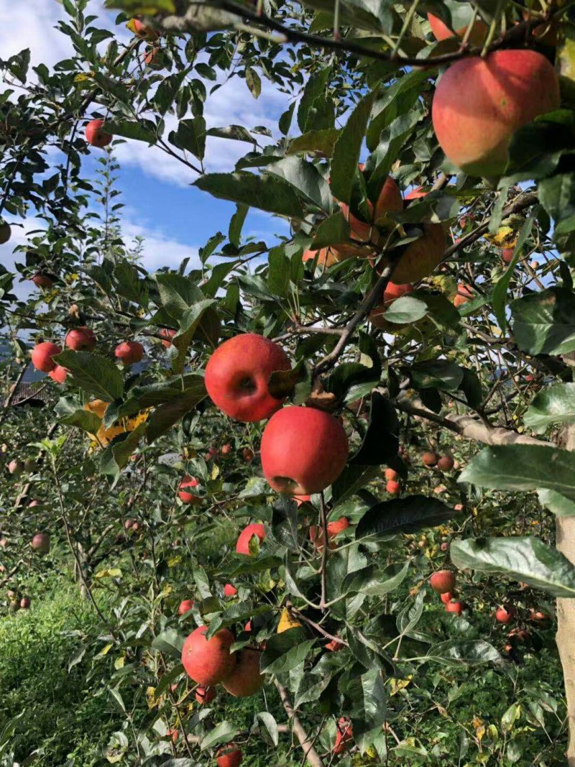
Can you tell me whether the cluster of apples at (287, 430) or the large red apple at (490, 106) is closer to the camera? large red apple
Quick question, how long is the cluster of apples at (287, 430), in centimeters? 15.2
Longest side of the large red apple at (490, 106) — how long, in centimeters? 8.8
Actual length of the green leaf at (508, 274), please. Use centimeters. 7.9
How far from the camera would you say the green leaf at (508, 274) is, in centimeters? 50.6
